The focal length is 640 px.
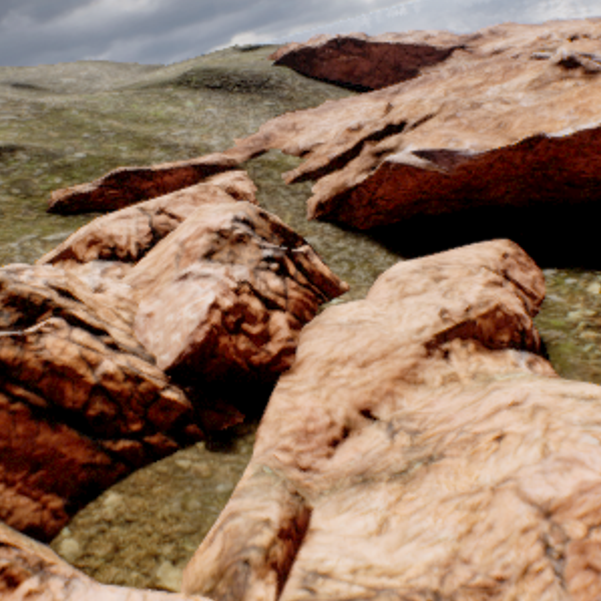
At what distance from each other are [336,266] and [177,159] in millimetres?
24790

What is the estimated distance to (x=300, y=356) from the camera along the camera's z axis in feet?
111

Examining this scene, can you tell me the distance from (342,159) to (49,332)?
35.6m

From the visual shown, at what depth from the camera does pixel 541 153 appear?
161 ft

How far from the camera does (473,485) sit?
24160 millimetres

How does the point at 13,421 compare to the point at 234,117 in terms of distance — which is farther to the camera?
the point at 234,117

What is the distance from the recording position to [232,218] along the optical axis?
39.7 metres

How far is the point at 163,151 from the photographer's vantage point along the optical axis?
63.5 metres

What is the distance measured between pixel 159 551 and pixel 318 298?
1769 cm

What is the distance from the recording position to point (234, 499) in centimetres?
2564

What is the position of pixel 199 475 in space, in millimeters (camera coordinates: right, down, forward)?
(-4472, 7322, 28663)

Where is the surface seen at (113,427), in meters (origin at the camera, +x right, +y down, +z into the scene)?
(-8.35, 5.40, 28.71)

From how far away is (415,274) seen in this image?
39101mm

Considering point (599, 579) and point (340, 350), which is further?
point (340, 350)

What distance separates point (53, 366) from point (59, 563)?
817cm

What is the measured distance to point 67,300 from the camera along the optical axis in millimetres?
31820

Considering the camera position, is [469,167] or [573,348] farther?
[469,167]

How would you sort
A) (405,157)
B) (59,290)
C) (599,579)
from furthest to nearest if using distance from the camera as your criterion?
(405,157) → (59,290) → (599,579)

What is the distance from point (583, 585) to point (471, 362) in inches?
552

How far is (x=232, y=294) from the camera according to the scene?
34477 millimetres

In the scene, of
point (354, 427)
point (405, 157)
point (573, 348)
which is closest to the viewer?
point (354, 427)

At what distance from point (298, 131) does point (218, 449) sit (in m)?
46.3

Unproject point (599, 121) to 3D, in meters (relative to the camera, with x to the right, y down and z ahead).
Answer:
(21.86, -13.47, 47.92)
